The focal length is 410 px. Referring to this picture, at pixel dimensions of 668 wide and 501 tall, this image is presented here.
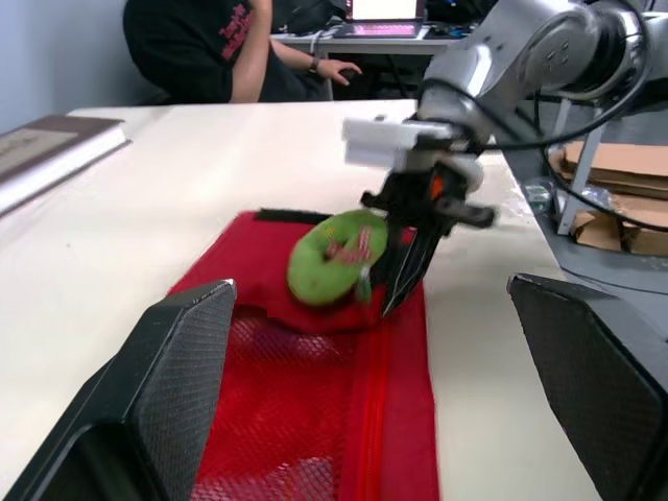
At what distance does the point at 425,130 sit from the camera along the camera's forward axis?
0.856 feet

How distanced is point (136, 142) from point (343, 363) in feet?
2.044

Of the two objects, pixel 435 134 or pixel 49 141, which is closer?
pixel 435 134

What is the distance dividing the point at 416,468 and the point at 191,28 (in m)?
0.967

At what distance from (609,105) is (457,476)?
0.296 m

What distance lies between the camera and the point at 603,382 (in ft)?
0.218

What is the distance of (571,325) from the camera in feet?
0.249

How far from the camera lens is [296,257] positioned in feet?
1.080

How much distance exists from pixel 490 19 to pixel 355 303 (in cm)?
23.1

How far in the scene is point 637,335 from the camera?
6.4 centimetres

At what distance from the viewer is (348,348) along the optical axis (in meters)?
0.295

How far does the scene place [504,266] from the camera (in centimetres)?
35.2

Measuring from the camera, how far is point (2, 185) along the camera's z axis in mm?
566

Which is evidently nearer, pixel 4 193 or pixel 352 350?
pixel 352 350

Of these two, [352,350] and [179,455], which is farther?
[352,350]

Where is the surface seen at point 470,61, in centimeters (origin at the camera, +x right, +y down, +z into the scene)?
(9.5, -13.5, 28.7)

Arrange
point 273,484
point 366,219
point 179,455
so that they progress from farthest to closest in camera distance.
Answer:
point 366,219
point 273,484
point 179,455

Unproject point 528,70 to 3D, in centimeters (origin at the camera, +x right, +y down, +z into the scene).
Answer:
(13.4, -12.6, 28.2)

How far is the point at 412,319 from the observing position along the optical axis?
311mm

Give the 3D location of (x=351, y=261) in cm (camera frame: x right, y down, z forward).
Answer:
(1.2, 0.7, 31.0)

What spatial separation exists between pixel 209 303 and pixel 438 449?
0.204 m

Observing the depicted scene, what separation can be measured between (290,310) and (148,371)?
261 millimetres

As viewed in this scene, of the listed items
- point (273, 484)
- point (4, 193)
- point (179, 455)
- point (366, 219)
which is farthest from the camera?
point (4, 193)
